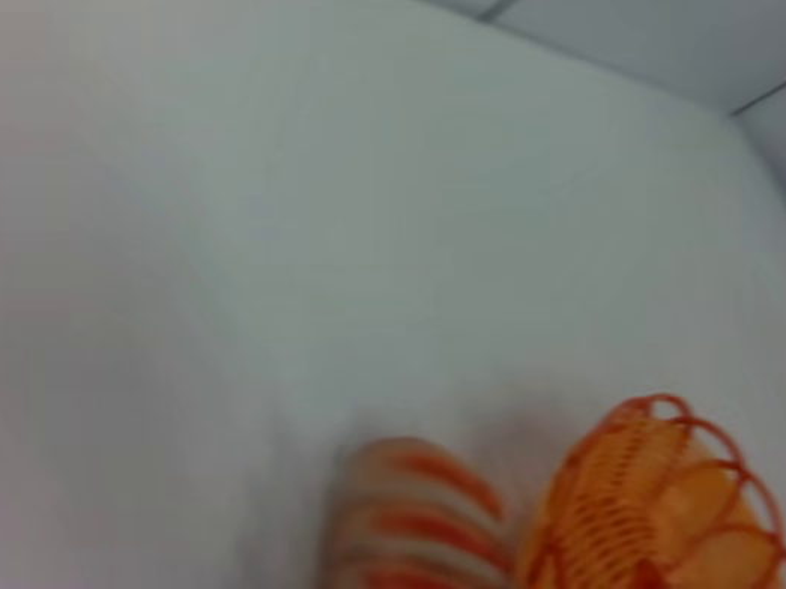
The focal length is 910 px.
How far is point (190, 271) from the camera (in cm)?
28.4
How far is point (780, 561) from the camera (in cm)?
36.7
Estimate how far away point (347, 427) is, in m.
0.299
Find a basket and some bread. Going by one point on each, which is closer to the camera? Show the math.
Basket: at (649, 514), depth: about 36.5 cm
Bread: at (418, 522), depth: about 25.5 cm
Comparison: 25.5 < 36.5
Closer to the camera: bread
